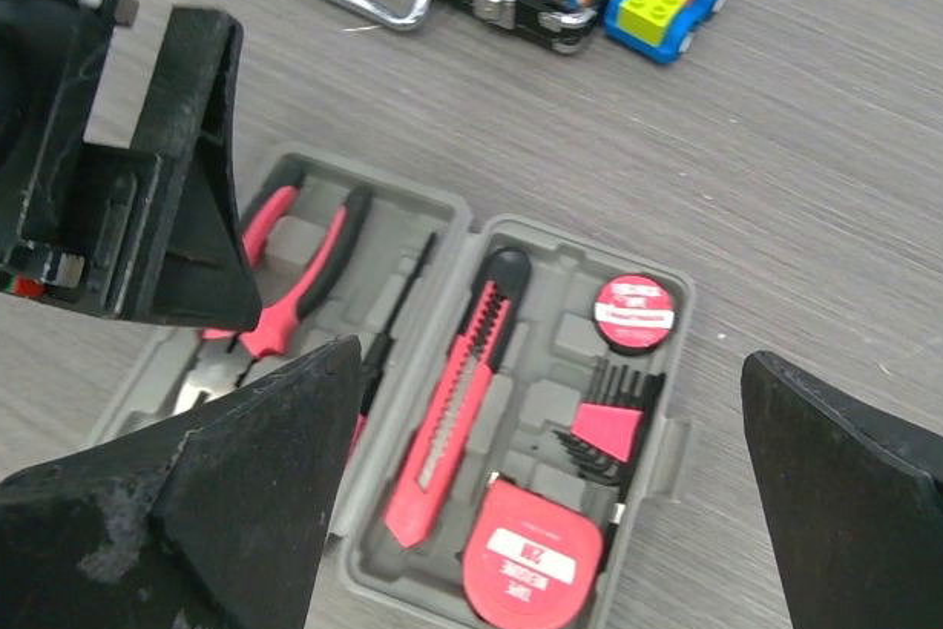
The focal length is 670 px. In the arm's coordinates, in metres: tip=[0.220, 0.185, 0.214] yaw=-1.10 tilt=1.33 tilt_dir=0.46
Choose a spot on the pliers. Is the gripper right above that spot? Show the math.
Pliers: pixel (230, 352)
Spot straight below the gripper: (535, 490)
Gap right in the picture ~ -0.154 m
Gap up in the picture ~ 0.063 m
Picture right, in the arm's axes = (cos(yaw), sin(yaw)) = (cos(-1.10), sin(-1.10)) = (0.454, -0.891)
Picture up, in the arm's axes = (-sin(yaw), cos(yaw)) = (0.891, 0.454)
Move = gap right * picture right + gap up * picture up = -0.154 * (0.454, -0.891) + 0.063 * (0.891, 0.454) = (-0.014, 0.166) m
Target = tip + move = (0.220, 0.185) + (-0.014, 0.166) = (0.206, 0.351) m
Distance to move = sqrt((-0.014)**2 + 0.166**2) = 0.167 m
Lined up (within 0.02 m)? 0.167 >= 0.02, so no
